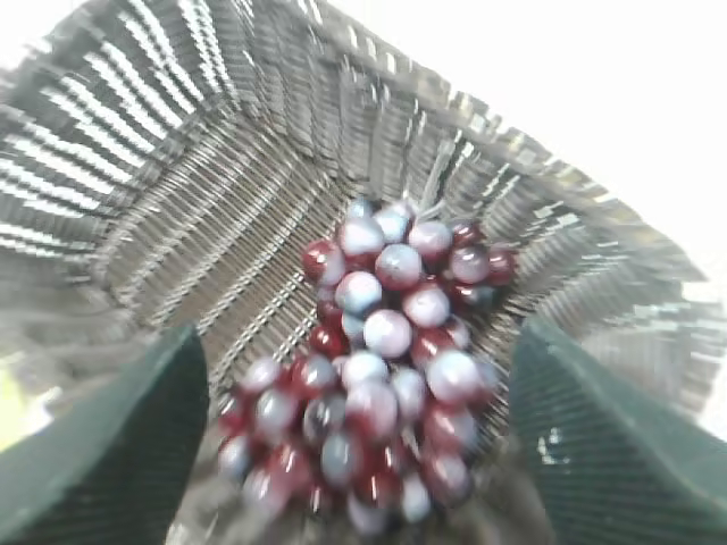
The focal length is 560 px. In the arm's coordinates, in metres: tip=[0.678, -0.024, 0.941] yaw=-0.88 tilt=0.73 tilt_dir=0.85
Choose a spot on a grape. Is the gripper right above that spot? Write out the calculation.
Grape: at (375, 363)
Going straight down, the gripper lands at: (392, 388)
Gap right in the picture ≈ -0.007 m
Gap up in the picture ≈ 0.010 m
Picture right, in the arm's axes = (cos(yaw), sin(yaw)) = (cos(-0.88), sin(-0.88)) = (0.637, -0.771)
Picture up, in the arm's axes = (-sin(yaw), cos(yaw)) = (0.771, 0.637)
Move = gap right × picture right + gap up × picture up = -0.007 × (0.637, -0.771) + 0.010 × (0.771, 0.637) = (0.003, 0.012) m
Goal = tip + move = (0.678, -0.024) + (0.003, 0.012) = (0.681, -0.012) m
Distance to move = √(0.003² + 0.012²) = 0.012 m
Lined up (within 0.02 m)? 0.012 < 0.02, so yes
